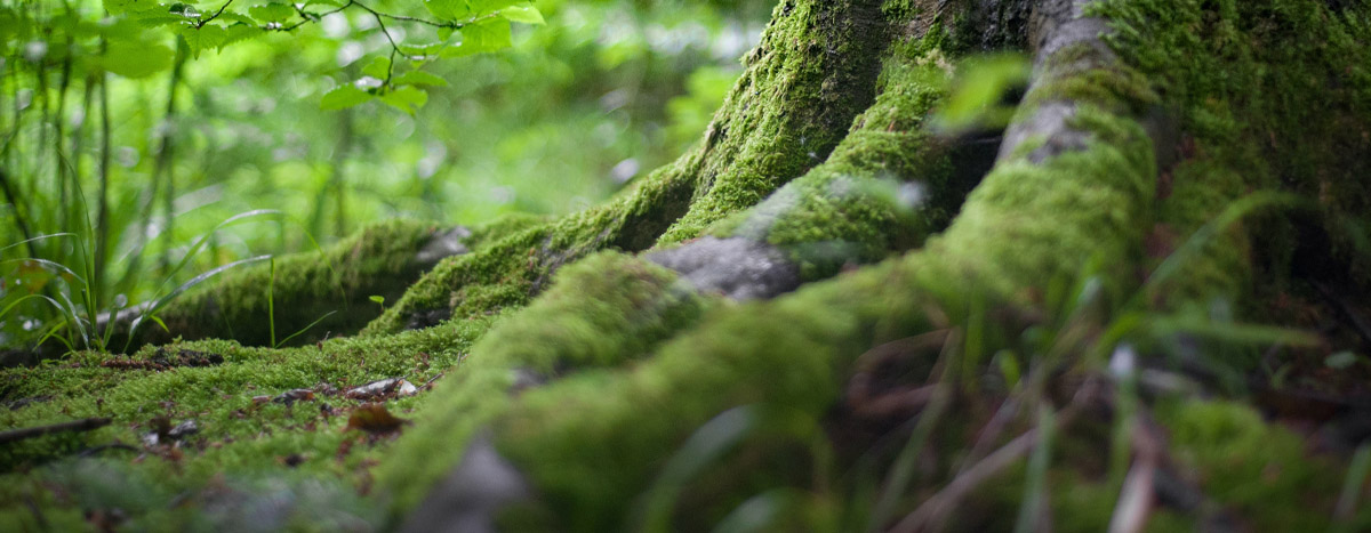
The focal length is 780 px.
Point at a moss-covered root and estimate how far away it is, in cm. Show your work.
Location: (818, 334)
Edges: (402, 505), (1153, 164)
Size in pixels = √((1153 − 402)² + (505 − 164)²) = 825 px
Physical size ≈ 70.0 cm
Distance from the camera = focal length × physical size ÷ size in pixels = 780 × 70.0 ÷ 825 = 66.2 cm
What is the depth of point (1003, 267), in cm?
70.3
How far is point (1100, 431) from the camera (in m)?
0.646
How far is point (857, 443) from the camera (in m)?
0.655
